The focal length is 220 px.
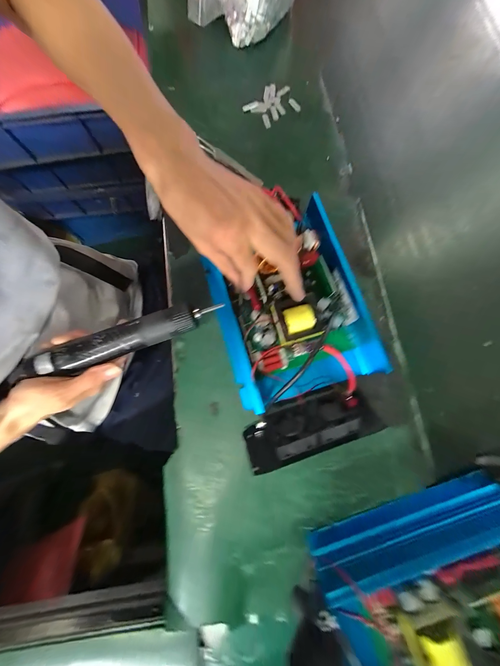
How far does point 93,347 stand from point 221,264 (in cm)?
16.8

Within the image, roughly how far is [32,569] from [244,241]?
1.018m

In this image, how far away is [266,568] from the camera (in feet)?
0.753

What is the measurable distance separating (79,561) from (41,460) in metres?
0.360

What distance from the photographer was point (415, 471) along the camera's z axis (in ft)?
0.818

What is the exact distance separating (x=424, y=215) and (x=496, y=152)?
0.239 metres

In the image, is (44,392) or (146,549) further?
(146,549)

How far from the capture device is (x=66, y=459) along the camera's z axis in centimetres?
82.1

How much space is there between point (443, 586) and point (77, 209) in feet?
3.906

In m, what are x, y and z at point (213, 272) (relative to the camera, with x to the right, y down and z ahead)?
(-0.049, -0.081, 0.293)

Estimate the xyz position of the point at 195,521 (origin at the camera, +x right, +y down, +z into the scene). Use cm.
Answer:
(-6.0, 20.7, 24.0)

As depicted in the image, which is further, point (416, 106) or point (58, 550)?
point (416, 106)

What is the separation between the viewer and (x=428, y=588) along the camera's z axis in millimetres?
190

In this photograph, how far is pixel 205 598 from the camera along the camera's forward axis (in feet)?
0.723

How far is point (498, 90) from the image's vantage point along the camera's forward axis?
0.678m

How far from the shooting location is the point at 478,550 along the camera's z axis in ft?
0.673

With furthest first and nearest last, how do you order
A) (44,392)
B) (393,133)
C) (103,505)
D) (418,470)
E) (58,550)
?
(393,133), (103,505), (58,550), (418,470), (44,392)

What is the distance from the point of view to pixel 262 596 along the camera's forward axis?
225mm

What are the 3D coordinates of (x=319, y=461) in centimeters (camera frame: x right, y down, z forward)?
(8.0, 14.6, 25.0)

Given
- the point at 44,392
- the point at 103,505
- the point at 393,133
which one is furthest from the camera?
the point at 393,133

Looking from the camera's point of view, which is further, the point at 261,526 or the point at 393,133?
the point at 393,133

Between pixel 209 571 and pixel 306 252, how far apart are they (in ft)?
1.171

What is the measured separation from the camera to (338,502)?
9.50 inches
